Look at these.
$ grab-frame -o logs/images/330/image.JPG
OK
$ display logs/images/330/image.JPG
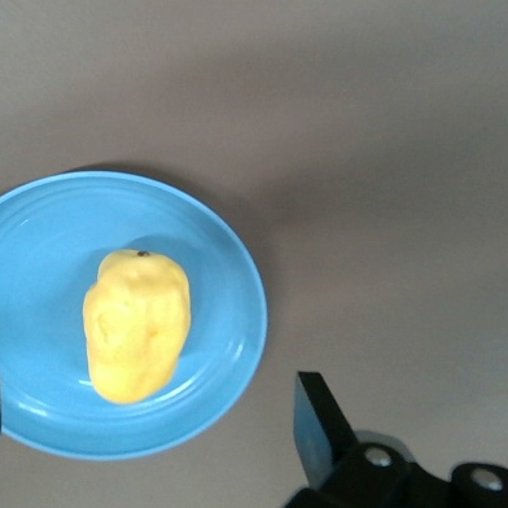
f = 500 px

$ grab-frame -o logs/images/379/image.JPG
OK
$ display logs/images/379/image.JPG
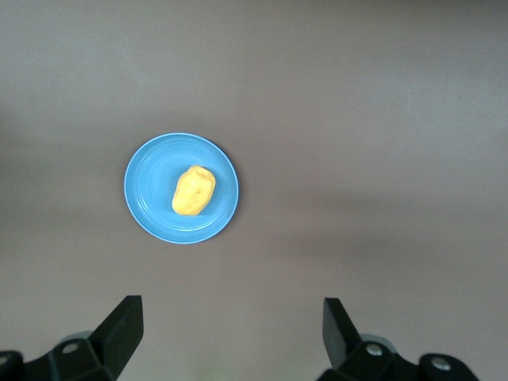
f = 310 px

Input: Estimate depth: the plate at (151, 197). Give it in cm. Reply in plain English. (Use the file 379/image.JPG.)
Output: Around 55.4cm.
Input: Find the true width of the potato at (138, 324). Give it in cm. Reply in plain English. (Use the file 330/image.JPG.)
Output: Probably around 5.7cm.
